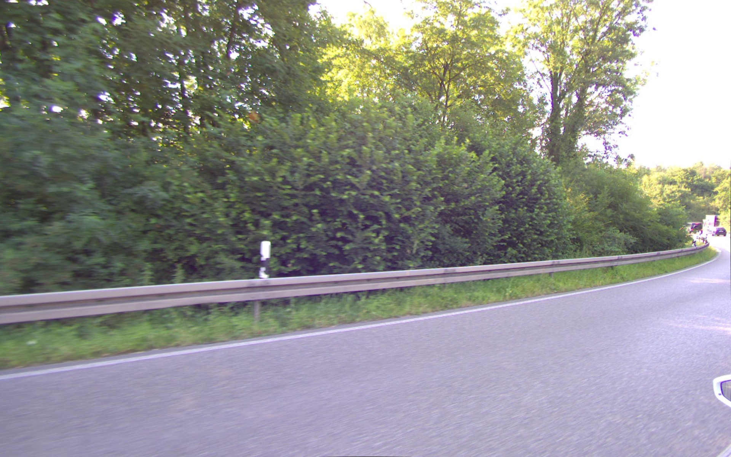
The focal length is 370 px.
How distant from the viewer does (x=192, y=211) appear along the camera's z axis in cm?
699

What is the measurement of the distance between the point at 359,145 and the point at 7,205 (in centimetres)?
652

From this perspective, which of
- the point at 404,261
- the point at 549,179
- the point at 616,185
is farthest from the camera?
the point at 616,185

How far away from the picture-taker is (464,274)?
26.7ft

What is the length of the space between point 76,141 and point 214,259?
111 inches

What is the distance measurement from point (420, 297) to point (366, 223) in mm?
1974

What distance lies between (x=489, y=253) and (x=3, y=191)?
37.9 ft

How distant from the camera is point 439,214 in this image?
10.4 meters

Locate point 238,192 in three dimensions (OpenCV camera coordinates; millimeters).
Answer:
(-2612, -755, 7569)

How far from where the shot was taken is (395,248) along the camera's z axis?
8.70 metres

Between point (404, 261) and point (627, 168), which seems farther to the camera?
point (627, 168)

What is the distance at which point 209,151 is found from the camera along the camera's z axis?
7.32 metres

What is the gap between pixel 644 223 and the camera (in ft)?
61.3

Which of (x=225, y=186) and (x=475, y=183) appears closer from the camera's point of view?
(x=225, y=186)

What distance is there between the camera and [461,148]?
1185cm

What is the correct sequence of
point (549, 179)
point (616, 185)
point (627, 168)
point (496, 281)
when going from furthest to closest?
point (627, 168) → point (616, 185) → point (549, 179) → point (496, 281)

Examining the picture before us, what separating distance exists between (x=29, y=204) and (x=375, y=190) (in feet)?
19.9

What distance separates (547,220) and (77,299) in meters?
12.8

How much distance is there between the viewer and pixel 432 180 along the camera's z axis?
10.3 m

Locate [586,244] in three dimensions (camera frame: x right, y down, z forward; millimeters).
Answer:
(9801, 558, 16840)

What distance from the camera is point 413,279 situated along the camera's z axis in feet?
24.0

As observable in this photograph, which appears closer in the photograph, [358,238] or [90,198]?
[90,198]

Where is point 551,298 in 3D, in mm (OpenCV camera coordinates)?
(3983, 1399, 8143)
